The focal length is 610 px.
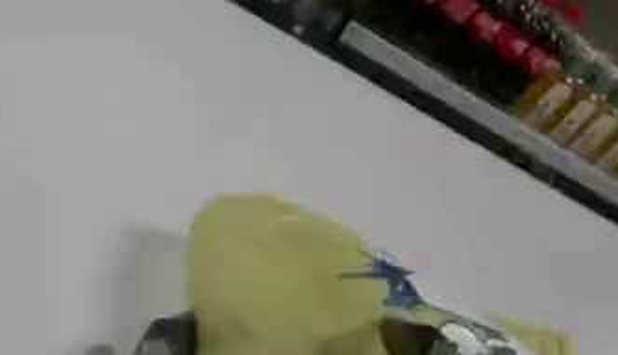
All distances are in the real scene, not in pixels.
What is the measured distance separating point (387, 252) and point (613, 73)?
43.46 inches

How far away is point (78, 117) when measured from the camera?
10.68 inches

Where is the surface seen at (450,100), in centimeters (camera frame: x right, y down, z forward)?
(27.6, -15.2, 124.0)

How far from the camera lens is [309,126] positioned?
0.431 m

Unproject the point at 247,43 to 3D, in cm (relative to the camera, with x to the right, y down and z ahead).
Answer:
(-4.9, -10.5, 47.6)

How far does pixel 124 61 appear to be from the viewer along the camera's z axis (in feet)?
1.100

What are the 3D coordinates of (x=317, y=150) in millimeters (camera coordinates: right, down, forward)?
(4, -18, 410)

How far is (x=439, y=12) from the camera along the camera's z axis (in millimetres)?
1166

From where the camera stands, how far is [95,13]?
35.3 centimetres

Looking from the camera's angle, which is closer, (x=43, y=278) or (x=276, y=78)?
(x=43, y=278)

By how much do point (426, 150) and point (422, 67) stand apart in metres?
0.660

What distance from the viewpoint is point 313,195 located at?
0.360m

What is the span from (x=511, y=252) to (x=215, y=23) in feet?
0.965

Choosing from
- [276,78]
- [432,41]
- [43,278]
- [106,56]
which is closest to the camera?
[43,278]

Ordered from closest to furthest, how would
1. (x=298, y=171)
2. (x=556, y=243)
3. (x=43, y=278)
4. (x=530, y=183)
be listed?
(x=43, y=278) < (x=298, y=171) < (x=556, y=243) < (x=530, y=183)

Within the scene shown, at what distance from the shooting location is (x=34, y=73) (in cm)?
27.3

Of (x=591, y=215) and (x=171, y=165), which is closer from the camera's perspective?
(x=171, y=165)

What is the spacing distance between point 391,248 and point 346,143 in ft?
0.350

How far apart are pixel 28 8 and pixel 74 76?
0.180 feet

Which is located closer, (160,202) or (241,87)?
(160,202)

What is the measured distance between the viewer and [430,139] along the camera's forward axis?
0.590 m

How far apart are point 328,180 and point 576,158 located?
1.114 meters

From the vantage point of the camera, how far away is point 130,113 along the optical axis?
0.986 feet
